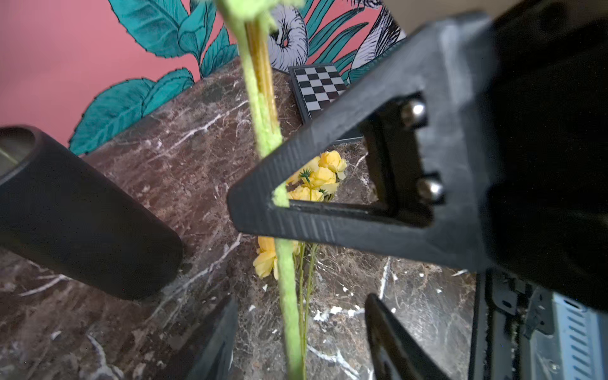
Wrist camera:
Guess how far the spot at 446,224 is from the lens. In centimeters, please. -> roughly 6.0 centimetres
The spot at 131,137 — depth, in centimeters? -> roughly 46.3 centimetres
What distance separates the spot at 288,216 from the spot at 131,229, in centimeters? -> roughly 23.5 centimetres
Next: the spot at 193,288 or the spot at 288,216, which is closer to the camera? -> the spot at 288,216
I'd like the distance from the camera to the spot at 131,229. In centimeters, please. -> roughly 22.5 centimetres
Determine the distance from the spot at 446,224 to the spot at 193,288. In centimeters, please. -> roughly 32.7 centimetres
